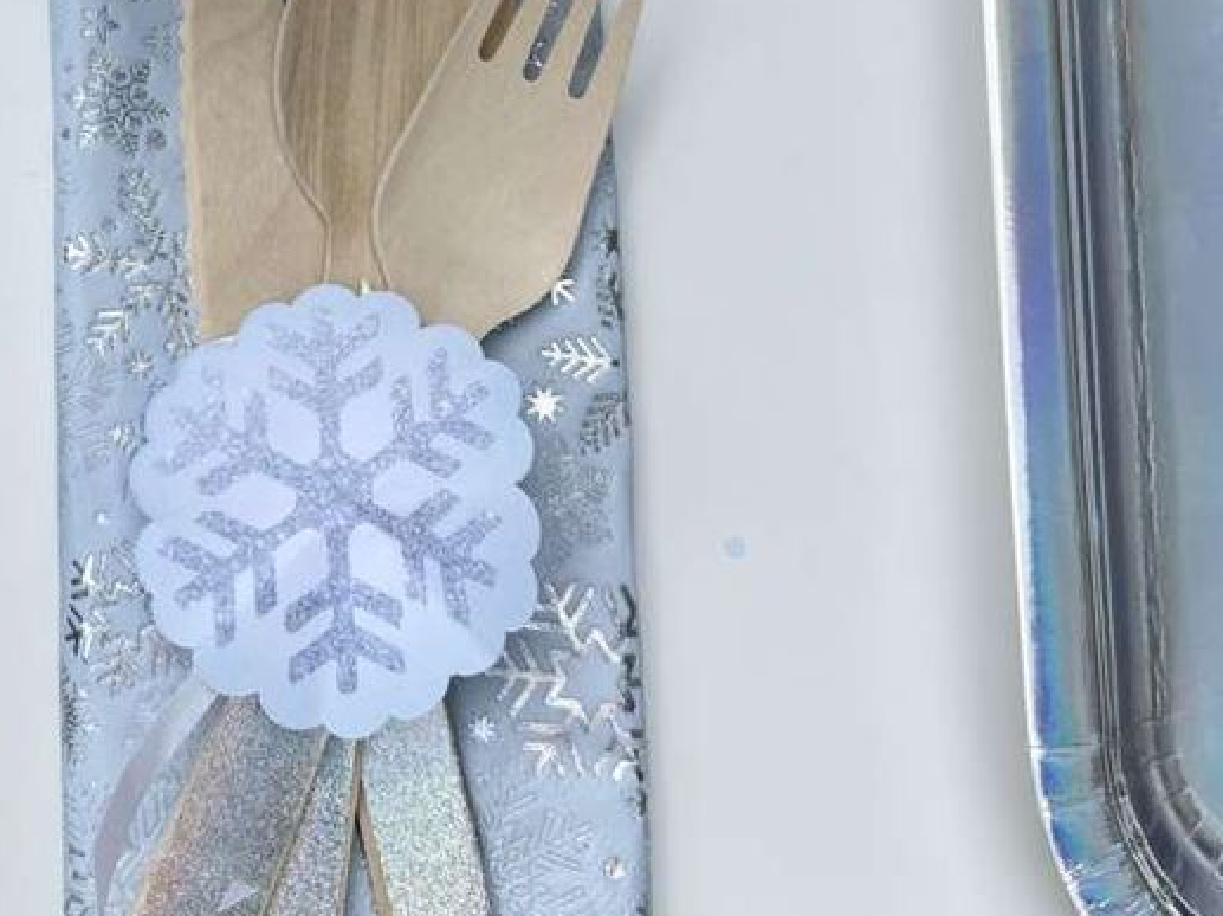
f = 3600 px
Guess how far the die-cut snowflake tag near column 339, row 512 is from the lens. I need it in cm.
44.7cm.
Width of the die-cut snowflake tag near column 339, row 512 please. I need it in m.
0.055m.
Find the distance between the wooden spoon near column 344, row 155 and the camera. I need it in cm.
46.1cm.
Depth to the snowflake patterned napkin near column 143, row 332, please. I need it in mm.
473mm.
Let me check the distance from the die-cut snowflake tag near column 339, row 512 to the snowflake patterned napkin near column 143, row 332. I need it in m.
0.042m.
